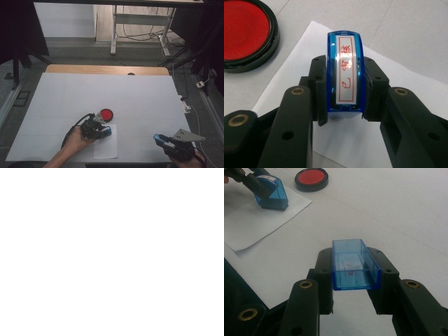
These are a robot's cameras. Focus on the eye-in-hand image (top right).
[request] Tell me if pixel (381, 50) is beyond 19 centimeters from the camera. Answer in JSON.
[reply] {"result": false}
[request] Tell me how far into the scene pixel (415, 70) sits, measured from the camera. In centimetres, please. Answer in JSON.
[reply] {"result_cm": 14.8}
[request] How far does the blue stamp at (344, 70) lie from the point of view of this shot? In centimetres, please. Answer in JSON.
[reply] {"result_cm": 7.6}
